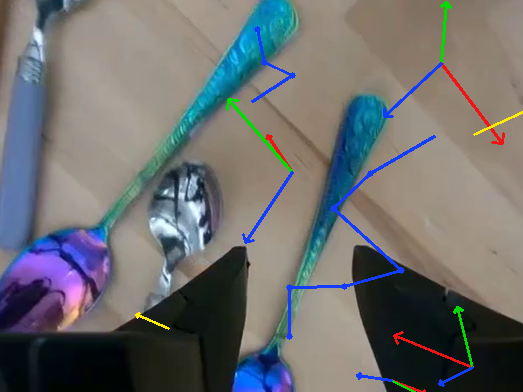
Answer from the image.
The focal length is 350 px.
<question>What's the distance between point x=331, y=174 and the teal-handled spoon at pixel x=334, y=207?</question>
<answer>1.7 cm</answer>
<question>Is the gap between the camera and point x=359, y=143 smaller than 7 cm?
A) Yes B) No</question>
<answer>B</answer>
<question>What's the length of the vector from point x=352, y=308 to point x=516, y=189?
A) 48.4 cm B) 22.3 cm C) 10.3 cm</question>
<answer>C</answer>
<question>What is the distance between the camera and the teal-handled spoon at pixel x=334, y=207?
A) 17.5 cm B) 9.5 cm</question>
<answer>A</answer>
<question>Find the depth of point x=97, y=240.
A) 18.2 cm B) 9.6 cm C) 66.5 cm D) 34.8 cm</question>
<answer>A</answer>
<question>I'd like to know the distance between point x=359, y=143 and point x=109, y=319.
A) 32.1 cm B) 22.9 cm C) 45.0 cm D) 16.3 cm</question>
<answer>D</answer>
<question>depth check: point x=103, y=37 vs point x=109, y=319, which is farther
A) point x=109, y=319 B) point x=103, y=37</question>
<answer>A</answer>
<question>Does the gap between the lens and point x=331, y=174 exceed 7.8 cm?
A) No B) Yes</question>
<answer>B</answer>
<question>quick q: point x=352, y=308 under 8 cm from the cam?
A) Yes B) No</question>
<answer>B</answer>
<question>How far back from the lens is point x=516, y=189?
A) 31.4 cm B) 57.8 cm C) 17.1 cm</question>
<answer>C</answer>
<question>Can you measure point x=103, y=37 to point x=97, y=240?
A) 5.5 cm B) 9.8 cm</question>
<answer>B</answer>
